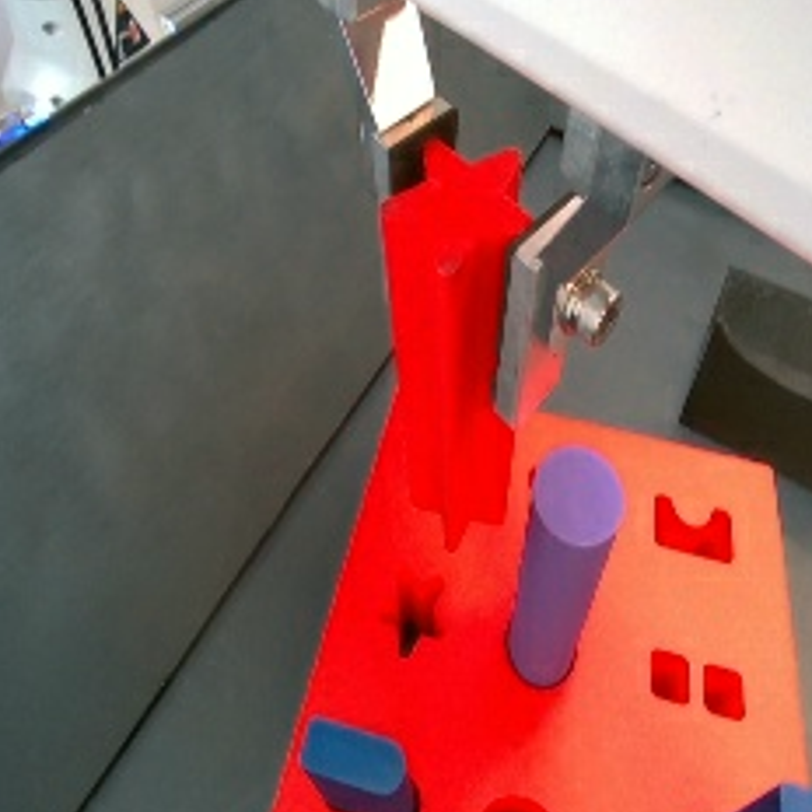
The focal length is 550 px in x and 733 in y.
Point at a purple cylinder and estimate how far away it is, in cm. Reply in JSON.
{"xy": [575, 512], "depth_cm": 19.2}
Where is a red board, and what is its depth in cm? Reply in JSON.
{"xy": [680, 708], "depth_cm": 25.7}
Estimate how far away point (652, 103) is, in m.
0.07
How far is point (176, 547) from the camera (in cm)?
32.3
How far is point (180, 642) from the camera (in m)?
0.32
